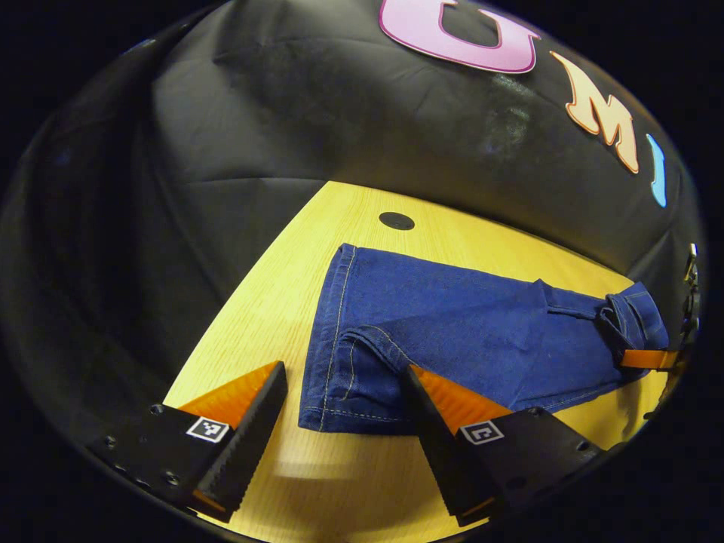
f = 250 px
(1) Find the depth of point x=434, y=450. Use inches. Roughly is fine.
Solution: 3 inches
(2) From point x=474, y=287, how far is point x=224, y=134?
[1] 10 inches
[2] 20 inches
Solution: 2
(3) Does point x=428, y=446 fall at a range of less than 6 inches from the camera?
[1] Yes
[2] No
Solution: 1
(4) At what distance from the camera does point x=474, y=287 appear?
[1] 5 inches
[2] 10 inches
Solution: 2
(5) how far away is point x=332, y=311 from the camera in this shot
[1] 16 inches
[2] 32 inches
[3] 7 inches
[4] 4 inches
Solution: 3
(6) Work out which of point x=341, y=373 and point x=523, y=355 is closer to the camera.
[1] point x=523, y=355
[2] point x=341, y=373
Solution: 2
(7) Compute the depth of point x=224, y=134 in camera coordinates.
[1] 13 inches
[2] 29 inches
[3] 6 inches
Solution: 1
